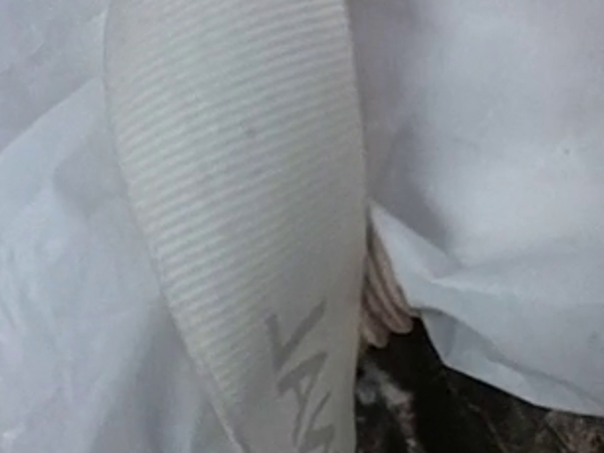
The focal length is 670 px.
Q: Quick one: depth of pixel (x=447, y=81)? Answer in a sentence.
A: It's about 67 millimetres away.
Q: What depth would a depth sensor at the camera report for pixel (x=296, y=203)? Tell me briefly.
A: Maybe 62 millimetres.
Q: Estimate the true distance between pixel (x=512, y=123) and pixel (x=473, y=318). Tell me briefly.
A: Around 21 millimetres, point to point.
